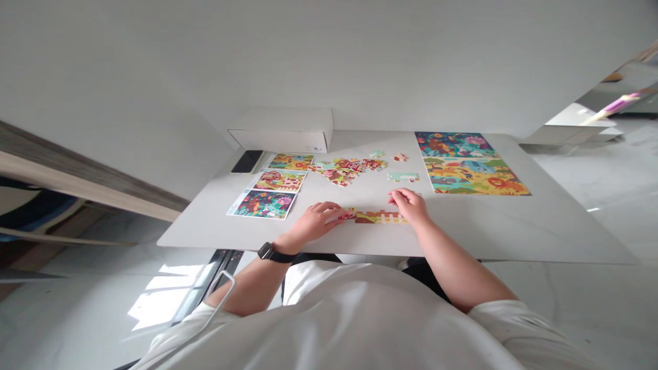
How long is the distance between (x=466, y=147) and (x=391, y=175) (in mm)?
417

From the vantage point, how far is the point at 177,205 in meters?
0.779

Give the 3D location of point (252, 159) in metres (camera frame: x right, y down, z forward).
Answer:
(-0.319, -0.140, 0.762)

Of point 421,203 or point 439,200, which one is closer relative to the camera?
point 421,203

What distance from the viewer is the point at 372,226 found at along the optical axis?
1.486ft

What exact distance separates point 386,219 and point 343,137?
507mm

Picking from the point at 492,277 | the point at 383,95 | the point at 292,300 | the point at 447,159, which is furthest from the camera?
the point at 383,95

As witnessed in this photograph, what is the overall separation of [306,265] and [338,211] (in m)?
0.294

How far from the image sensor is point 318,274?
499 millimetres

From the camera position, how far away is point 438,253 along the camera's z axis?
32.6 cm

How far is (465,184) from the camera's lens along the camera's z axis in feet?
1.698

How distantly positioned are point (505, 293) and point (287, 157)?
789 mm

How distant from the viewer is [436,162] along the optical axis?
60.6 cm

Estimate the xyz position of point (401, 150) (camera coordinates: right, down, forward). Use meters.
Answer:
(0.312, -0.195, 0.675)

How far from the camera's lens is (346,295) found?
309mm

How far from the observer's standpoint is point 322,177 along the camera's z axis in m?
0.600

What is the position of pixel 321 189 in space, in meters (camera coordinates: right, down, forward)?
(-0.023, 0.020, 0.568)

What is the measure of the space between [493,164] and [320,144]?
27.75 inches

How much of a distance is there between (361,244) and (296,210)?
23.1 centimetres

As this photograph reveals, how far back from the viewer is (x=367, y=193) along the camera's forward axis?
1.735 feet

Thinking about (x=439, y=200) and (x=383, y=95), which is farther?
(x=383, y=95)

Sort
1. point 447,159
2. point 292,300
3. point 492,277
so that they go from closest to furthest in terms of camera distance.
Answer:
1. point 492,277
2. point 292,300
3. point 447,159

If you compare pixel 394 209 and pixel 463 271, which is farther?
pixel 394 209
